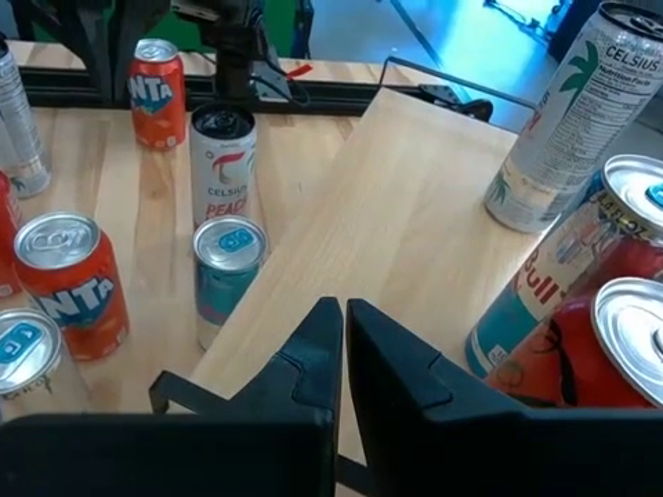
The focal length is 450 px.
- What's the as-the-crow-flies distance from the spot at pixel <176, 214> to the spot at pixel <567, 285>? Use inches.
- Looks like 16.3 inches.
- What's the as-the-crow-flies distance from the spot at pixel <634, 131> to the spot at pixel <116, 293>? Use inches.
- Looks like 134.0 inches.
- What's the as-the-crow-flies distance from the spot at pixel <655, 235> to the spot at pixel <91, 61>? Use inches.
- Looks like 12.8 inches.
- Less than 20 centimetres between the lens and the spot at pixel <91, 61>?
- no
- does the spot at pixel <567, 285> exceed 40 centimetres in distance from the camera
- no
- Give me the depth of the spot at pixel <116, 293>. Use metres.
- It's about 0.340 metres away.
